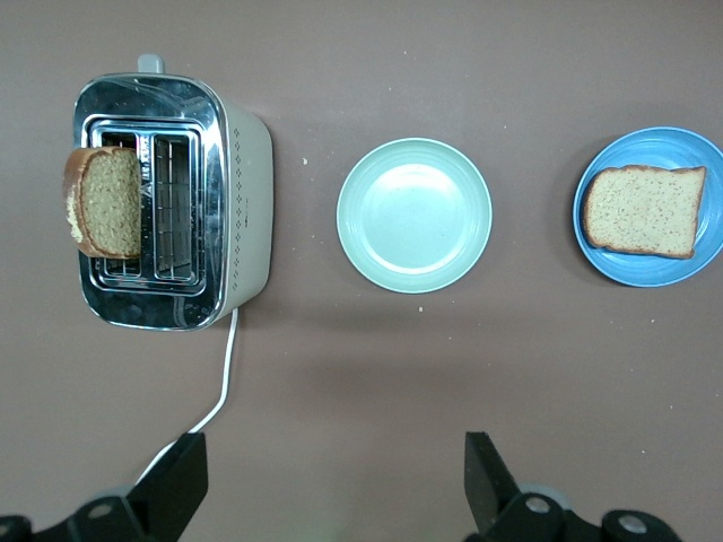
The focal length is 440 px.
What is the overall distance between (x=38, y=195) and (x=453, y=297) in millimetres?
600

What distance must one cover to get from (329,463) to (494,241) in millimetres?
401

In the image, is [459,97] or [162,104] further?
[459,97]

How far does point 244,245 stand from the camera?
48.2 cm

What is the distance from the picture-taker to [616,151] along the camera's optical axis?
1.787 feet

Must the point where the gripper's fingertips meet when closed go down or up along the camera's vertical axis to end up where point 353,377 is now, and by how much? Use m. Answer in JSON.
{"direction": "down", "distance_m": 0.083}

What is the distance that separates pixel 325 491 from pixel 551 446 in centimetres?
33.8

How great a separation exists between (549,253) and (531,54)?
9.95 inches

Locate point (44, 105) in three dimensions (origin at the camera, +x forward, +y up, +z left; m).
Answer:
(0.594, 0.233, 0.439)

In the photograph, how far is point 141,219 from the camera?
0.426m

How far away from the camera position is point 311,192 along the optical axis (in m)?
0.588

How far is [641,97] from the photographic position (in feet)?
1.781

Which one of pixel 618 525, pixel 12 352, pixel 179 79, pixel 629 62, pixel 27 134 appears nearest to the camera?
pixel 618 525

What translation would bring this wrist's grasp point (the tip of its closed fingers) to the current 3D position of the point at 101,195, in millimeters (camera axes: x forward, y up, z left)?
(233, 135, 231)

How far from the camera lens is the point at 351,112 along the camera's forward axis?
1.866 feet

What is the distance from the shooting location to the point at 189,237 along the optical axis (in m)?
0.453

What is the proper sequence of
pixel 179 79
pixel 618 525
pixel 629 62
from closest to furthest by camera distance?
pixel 618 525
pixel 179 79
pixel 629 62

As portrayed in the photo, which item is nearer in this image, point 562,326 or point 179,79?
point 179,79

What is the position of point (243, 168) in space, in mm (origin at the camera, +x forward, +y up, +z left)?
(461, 113, 129)

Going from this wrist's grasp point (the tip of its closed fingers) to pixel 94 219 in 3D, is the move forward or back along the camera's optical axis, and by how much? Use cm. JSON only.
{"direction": "forward", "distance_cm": 22.7}

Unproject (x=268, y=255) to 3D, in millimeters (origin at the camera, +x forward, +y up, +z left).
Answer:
(581, 26, 128)

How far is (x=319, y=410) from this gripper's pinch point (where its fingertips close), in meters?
0.494

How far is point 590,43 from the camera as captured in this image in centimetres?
53.7

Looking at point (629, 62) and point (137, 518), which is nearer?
point (137, 518)

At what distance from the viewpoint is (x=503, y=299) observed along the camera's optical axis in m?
0.594

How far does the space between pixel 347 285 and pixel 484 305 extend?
189mm

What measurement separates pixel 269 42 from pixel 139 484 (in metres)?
0.575
